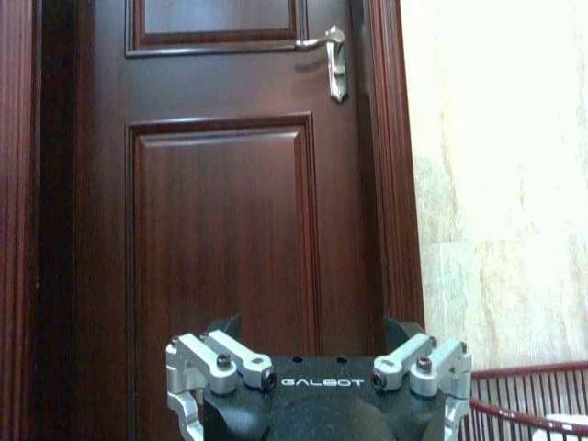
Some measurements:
1. please estimate depth for the point at x=254, y=343
Use mm. No need to be exact.
683
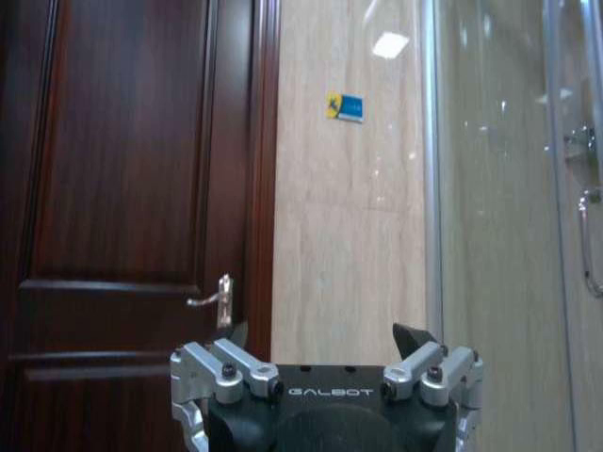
2. please estimate depth for the point at x=61, y=75
Use mm. No need to be exact.
853
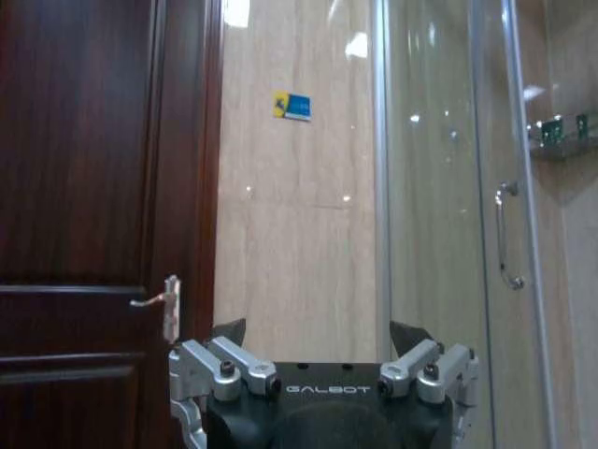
3. please estimate depth for the point at x=6, y=151
Use mm. No need to be exact.
824
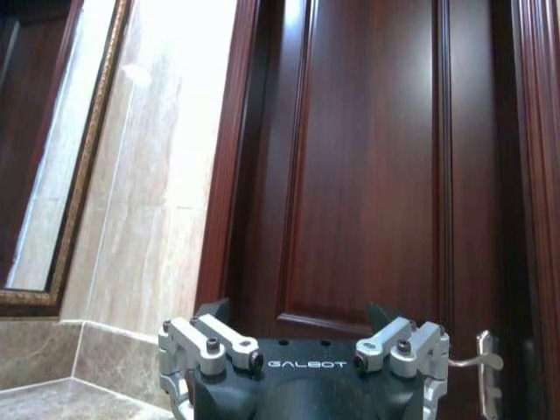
4. please estimate depth for the point at x=241, y=287
Use mm. No need to be exact.
840
